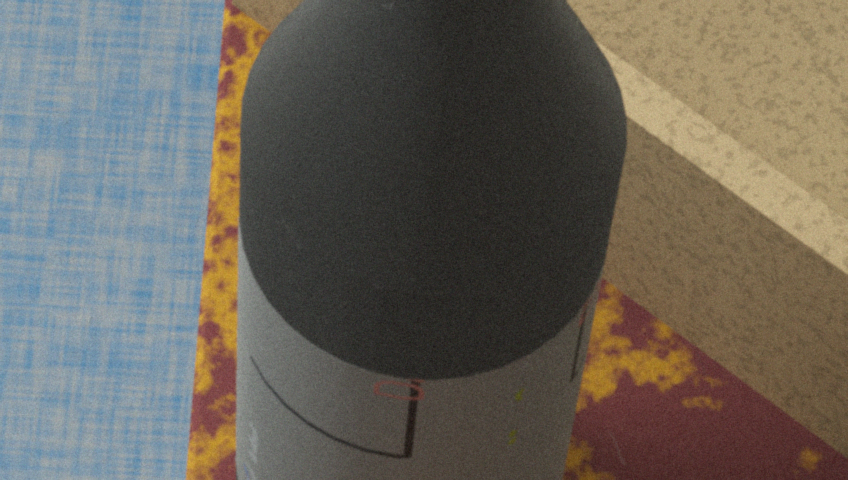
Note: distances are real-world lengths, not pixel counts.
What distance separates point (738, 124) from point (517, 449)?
192 mm

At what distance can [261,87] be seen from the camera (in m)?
0.67

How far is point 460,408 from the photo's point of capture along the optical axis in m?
0.70

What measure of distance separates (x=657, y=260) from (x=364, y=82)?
0.23m

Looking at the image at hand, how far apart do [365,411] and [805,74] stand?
0.24m

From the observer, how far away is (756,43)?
913 millimetres

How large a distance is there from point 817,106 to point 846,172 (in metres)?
0.02

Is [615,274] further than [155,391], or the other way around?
[155,391]

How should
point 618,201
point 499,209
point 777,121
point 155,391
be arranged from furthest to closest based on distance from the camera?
point 155,391 > point 777,121 > point 618,201 > point 499,209

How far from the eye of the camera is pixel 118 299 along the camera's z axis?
5.945ft

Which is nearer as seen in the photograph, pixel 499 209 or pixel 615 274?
pixel 499 209

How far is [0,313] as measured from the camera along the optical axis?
1.80 meters

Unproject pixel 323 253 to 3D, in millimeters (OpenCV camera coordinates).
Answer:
(-19, 3, 663)

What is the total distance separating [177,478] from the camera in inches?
69.37

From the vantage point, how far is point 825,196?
89.1cm

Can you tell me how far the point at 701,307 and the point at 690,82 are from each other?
7.8cm

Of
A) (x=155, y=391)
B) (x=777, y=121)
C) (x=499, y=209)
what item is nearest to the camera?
(x=499, y=209)

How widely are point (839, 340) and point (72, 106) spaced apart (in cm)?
109.3

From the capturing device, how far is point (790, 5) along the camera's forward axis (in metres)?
0.92

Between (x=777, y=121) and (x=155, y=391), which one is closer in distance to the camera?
(x=777, y=121)

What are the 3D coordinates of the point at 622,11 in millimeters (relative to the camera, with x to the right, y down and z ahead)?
(52, -60, 916)

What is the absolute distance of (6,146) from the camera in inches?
73.04

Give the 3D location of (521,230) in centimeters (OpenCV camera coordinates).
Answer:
(1.8, -0.2, 65.7)
